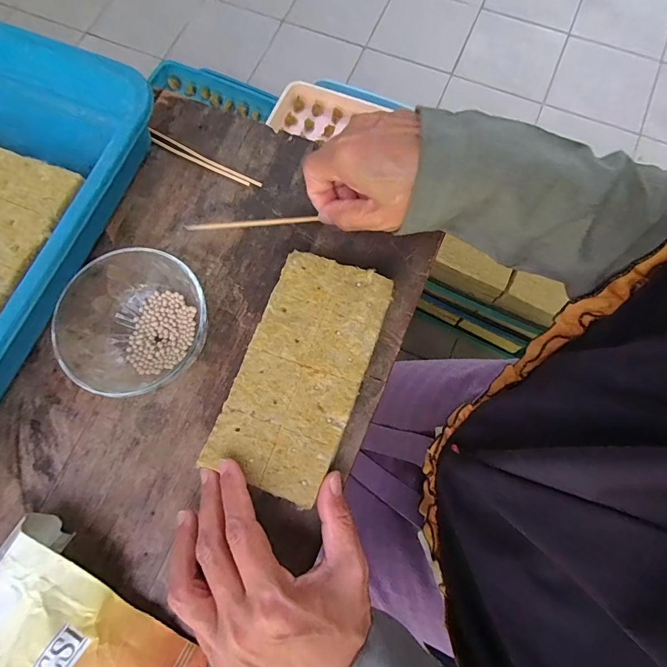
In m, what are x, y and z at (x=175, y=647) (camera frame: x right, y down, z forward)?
(-0.091, 0.182, 0.224)

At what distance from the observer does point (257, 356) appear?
248 mm

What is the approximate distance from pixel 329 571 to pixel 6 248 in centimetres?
27.6

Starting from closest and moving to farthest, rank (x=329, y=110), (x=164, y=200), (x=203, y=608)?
(x=203, y=608), (x=164, y=200), (x=329, y=110)

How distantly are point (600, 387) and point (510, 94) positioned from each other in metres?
1.27

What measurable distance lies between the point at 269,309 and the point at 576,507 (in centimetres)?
21.7

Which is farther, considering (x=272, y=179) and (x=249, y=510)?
(x=272, y=179)

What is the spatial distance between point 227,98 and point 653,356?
1178 millimetres

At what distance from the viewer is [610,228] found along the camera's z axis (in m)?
0.24

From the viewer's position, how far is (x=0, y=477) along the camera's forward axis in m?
0.26

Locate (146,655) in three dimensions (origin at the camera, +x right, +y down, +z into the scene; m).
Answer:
(-0.105, 0.180, 0.216)

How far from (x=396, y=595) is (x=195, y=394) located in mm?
341

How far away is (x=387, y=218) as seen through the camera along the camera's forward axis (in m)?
0.24

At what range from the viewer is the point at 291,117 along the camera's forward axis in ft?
3.16

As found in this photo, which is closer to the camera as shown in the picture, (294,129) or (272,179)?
(272,179)

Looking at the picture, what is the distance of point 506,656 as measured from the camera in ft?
0.81

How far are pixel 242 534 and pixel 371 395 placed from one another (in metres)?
0.11

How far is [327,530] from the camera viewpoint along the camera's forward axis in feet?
0.74

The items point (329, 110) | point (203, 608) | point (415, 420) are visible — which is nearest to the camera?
point (203, 608)

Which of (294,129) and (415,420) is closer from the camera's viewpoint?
(415,420)

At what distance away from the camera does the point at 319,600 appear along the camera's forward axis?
8.02 inches

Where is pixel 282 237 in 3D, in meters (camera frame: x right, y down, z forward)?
(-0.038, -0.072, 0.289)

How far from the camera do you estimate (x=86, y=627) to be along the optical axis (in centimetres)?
21.3
